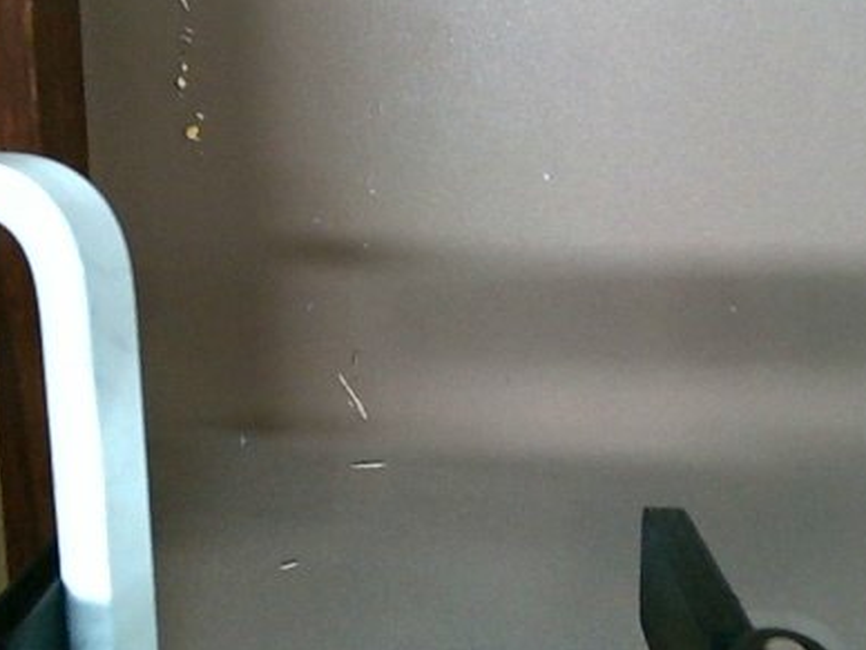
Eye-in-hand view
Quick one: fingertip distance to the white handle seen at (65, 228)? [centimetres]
8.6 centimetres
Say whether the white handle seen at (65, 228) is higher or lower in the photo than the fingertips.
higher
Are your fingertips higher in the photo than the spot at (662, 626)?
yes
